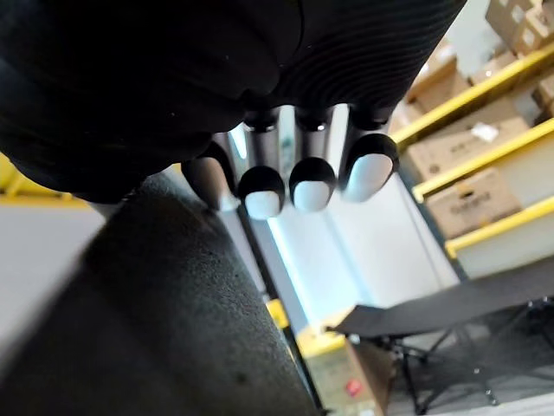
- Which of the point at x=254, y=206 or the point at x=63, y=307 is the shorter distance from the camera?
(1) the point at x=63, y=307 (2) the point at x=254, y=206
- 1
